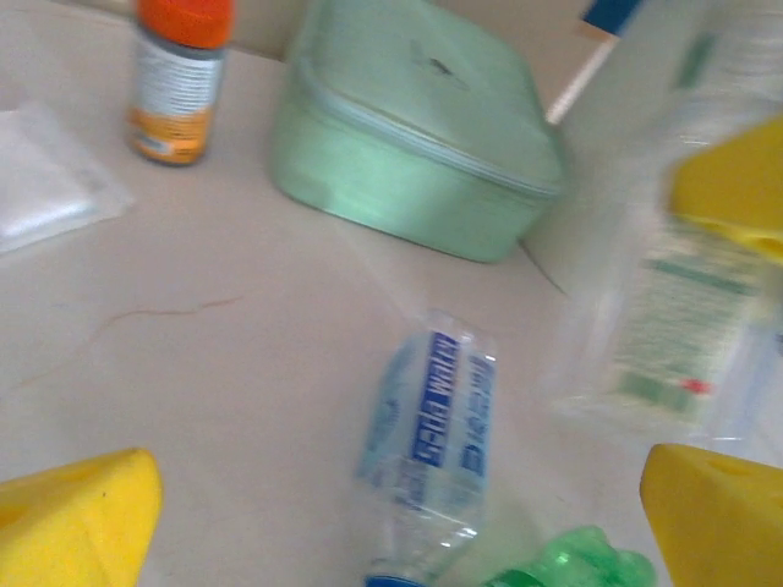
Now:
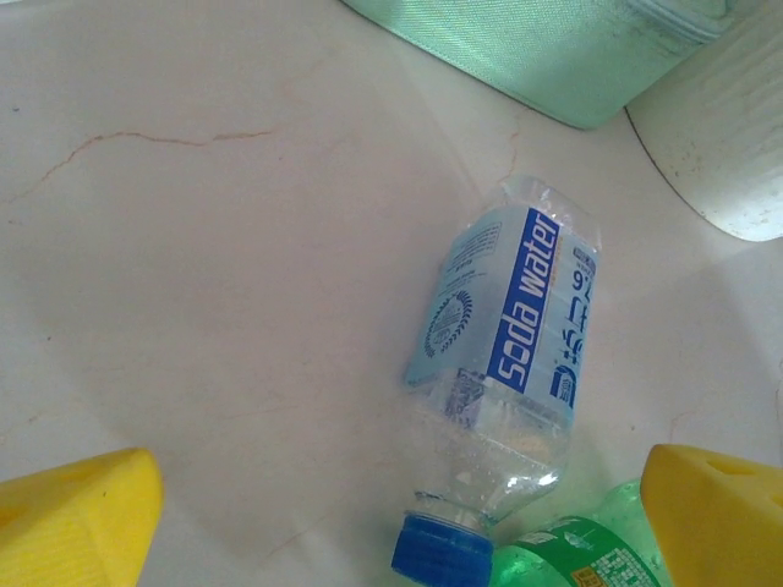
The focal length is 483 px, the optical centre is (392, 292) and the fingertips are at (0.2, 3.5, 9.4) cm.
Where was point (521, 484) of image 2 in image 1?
[450, 540]
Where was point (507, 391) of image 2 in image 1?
[428, 468]
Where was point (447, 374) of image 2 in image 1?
[383, 462]
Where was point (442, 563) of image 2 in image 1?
out of view
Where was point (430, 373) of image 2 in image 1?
[373, 464]
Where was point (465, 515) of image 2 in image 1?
[410, 570]
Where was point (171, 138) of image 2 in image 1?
[169, 311]
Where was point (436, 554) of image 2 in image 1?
out of view
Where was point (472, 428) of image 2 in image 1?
[404, 499]
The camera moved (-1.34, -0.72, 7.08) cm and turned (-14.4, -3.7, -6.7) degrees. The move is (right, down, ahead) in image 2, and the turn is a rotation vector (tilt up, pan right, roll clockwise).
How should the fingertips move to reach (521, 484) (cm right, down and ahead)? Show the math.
In image 1: (450, 540)
Lens distortion: small
Without the rotation = (450, 540) rotated by (14.4, 3.7, 6.7) degrees = (455, 409)
Disparity in y = 409 - 484 = -75 px
Pixels from centre = 409 - 292 = 117 px
Depth = (focal length × move down - pixels from centre × move ahead) / disparity = (483 × (-0.72) - 117 × 7.08) / (-75) = (-347.76 - 828.36) / (-75) = -1176.12 / (-75) = 15.7 cm
Right of the camera = (x - centre x) × depth / focal length = (521 - 392) × 15.7 / 483 = 4.2 cm
Down from the camera = (y - centre y) × depth / focal length = (484 - 292) × 15.7 / 483 = 6.2 cm
From the fingertips = (right, down, depth) - fingertips = (4.2, 6.2, 15.7) - (0.2, 3.5, 9.4) = (4.0, 2.7, 6.3) cm
Would the fingertips close on that exact spot? no
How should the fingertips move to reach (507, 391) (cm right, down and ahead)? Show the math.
In image 1: (428, 468)
Lens distortion: small
Without the rotation = (428, 468) rotated by (14.4, 3.7, 6.7) degrees = (444, 345)
Disparity in x = 444 - 507 = -63 px
Pixels from centre = 444 - 392 = 52 px
Depth = (focal length × move right - pixels from centre × move ahead) / disparity = (483 × (-1.34) - 52 × 7.08) / (-63) = (-647.22 - 368.16) / (-63) = -1015.38 / (-63) = 16.1 cm
Right of the camera = (x - centre x) × depth / focal length = (507 - 392) × 16.1 / 483 = 3.8 cm
Down from the camera = (y - centre y) × depth / focal length = (391 - 292) × 16.1 / 483 = 3.3 cm
From the fingertips = (right, down, depth) - fingertips = (3.8, 3.3, 16.1) - (0.2, 3.5, 9.4) = (3.6, -0.2, 6.7) cm
Would the fingertips close on that exact spot? no
